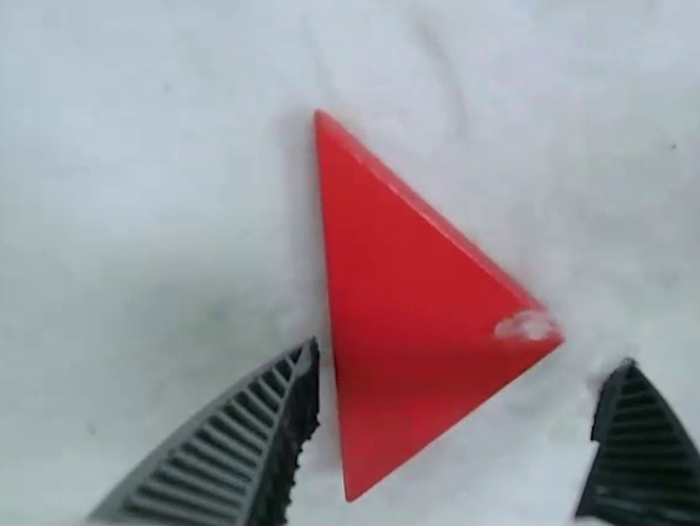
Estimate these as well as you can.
The red triangle located at (415, 311) has a depth from the camera of 4.3 inches.
Point (536, 103) has a depth from the camera of 3.8 inches.
Point (187, 350) has a depth from the camera of 4.8 inches.
Point (473, 33) has a depth from the camera of 3.6 inches.
Point (521, 124) has a depth from the camera of 3.9 inches.
Point (468, 352) has a depth from the camera of 4.5 inches.
